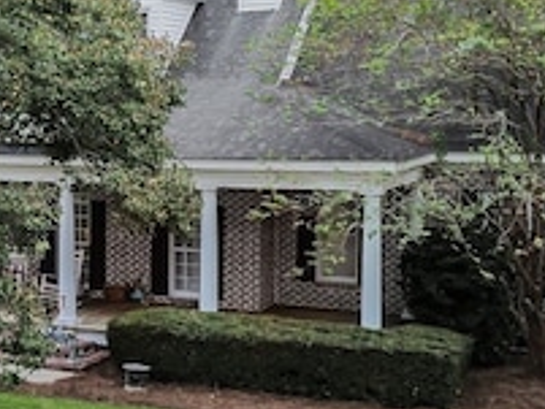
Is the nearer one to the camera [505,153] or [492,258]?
[505,153]

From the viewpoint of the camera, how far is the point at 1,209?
1013 centimetres

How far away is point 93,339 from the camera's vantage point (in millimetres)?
17356

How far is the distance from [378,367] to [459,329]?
2.56 m

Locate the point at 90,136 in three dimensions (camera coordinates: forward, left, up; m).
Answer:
(11.09, 1.82, 0.68)

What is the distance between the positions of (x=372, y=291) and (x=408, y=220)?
1.11 m

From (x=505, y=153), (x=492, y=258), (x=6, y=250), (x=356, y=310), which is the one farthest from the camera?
(x=356, y=310)

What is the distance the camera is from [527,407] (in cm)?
1470

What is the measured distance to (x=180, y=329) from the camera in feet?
50.3

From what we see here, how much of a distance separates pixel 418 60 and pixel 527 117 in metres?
1.51

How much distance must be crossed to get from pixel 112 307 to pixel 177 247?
166cm

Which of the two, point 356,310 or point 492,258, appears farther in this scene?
point 356,310

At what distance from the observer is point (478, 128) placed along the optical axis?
16.2 meters

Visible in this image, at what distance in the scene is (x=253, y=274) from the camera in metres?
19.9

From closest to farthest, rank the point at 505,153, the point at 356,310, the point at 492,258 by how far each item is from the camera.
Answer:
1. the point at 505,153
2. the point at 492,258
3. the point at 356,310

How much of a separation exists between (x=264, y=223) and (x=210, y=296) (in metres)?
3.40

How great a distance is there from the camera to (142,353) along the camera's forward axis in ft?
50.9

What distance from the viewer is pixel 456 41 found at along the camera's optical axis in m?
14.1

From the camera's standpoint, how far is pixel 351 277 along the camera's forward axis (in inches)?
792

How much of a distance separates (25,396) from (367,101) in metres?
6.12

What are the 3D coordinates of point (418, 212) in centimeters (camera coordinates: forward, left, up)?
(1435, -175, -10)

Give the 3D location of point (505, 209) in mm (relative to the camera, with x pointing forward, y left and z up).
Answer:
(14823, -2855, -65)

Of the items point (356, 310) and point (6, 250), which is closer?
point (6, 250)
